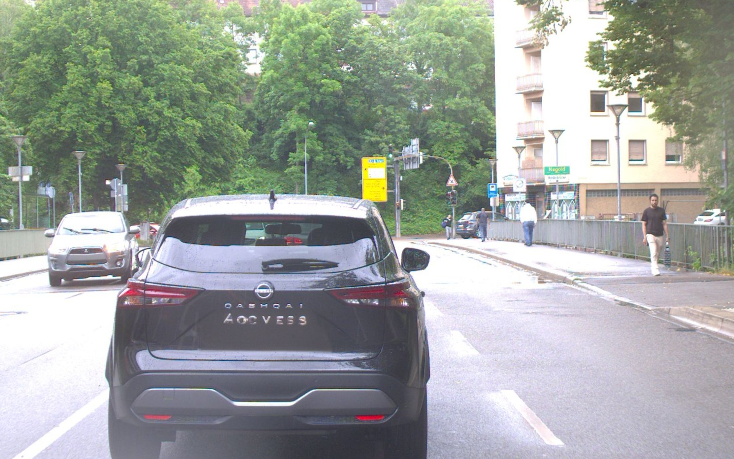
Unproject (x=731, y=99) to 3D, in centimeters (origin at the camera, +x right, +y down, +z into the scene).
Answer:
(738, -262, 3122)

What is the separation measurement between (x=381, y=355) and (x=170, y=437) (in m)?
1.17

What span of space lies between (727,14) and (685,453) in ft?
81.8

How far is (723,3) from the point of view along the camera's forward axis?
109ft

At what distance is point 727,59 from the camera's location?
32.8 m

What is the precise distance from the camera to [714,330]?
64.1ft

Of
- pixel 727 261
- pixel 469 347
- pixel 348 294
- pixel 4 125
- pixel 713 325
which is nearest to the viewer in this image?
pixel 348 294

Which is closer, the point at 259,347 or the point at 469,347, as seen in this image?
the point at 259,347

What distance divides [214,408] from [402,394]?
0.97 metres

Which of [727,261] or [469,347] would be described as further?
[727,261]

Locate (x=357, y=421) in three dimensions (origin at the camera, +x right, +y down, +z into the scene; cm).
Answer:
(-5, 97, 786)

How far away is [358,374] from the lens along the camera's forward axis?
7.98 meters

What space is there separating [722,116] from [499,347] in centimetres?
2107

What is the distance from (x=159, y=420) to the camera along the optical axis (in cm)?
794

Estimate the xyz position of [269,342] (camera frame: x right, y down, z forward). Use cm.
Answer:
(-50, 58, 793)

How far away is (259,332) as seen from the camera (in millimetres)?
7959

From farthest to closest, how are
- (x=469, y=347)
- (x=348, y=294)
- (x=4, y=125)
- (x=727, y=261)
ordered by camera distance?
(x=4, y=125) > (x=727, y=261) > (x=469, y=347) > (x=348, y=294)

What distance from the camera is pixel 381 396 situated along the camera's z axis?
7920mm

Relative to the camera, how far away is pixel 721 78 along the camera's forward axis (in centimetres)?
3163

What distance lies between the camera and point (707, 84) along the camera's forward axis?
104 ft

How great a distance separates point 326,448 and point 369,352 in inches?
21.4

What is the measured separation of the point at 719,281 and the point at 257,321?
22.8 m
